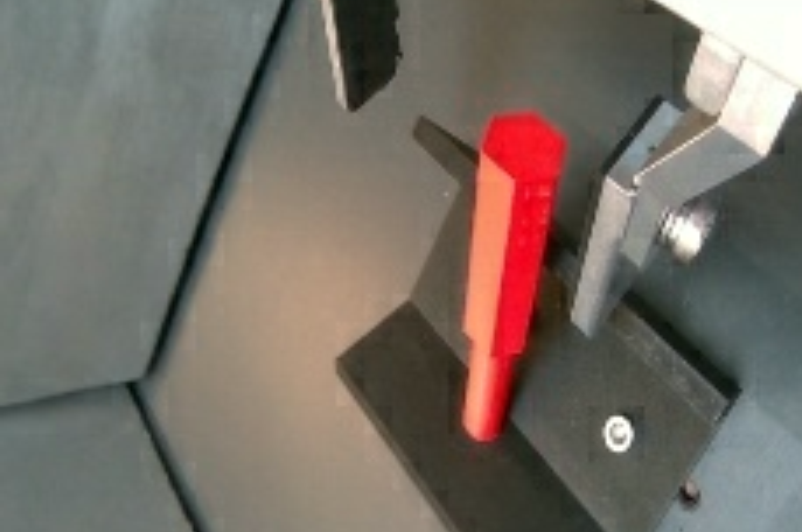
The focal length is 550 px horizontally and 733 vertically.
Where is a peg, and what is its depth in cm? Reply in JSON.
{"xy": [509, 274], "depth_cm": 15.0}
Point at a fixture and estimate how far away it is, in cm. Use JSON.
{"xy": [562, 477], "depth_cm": 20.2}
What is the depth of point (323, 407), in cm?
27.8
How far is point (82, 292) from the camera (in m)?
0.337
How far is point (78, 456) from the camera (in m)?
0.344
